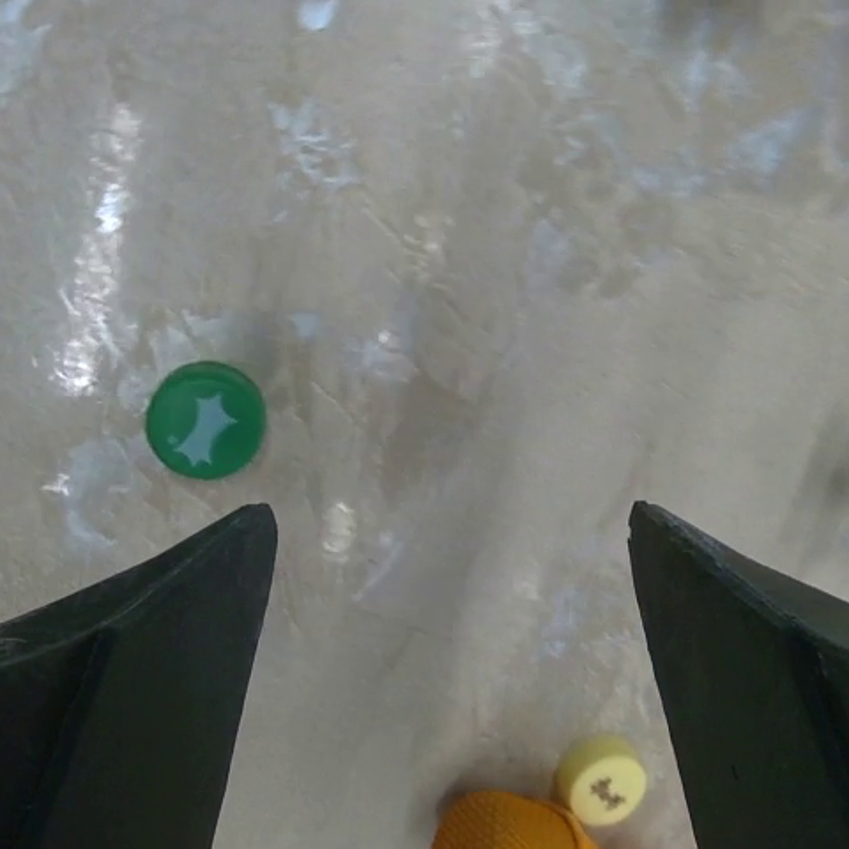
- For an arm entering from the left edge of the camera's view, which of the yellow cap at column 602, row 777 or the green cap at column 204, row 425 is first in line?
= the green cap
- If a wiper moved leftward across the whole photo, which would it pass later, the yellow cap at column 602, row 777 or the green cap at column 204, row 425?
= the green cap
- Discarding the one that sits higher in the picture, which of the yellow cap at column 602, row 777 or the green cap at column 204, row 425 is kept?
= the yellow cap
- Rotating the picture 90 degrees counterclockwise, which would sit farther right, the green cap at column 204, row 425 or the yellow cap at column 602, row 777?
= the yellow cap
